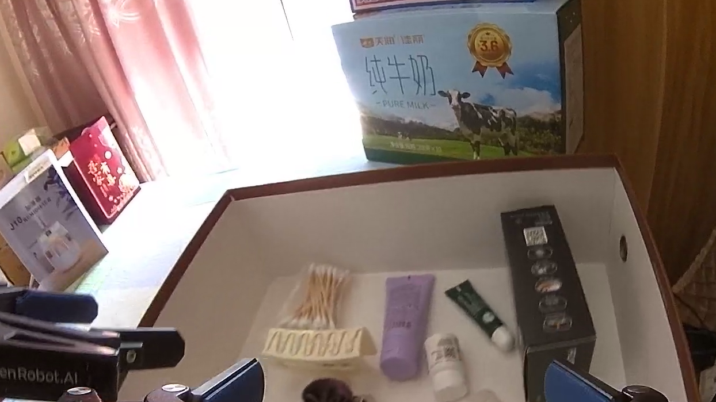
Distance (the box @ (471, 80), the small white bottle @ (445, 366)) = 300 mm
depth order the black carton @ (551, 306) vs the small white bottle @ (445, 366) - farther = the small white bottle
the small white bottle @ (445, 366) width estimate = 26 mm
the box @ (471, 80) camera distance = 433 mm
object length the small white bottle @ (445, 366) = 53 mm
